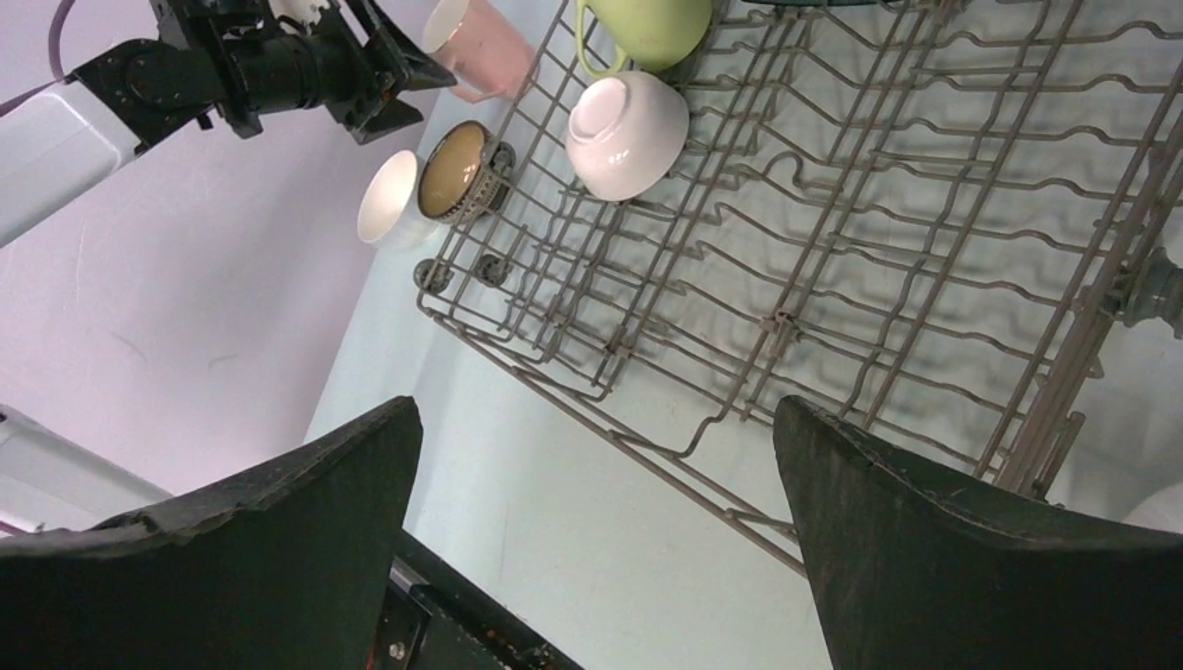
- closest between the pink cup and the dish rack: dish rack
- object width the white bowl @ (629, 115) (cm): 10
